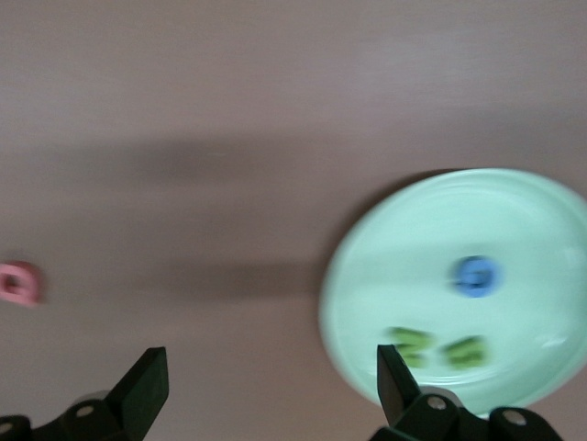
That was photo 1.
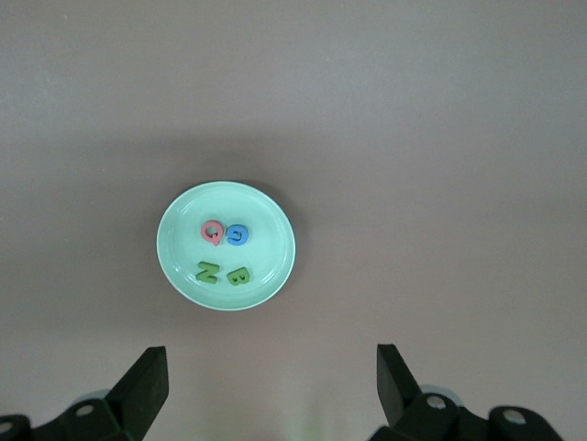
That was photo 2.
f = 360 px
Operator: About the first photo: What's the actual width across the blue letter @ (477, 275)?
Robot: 3.2 centimetres
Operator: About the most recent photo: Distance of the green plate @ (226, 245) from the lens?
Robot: 53.1 centimetres
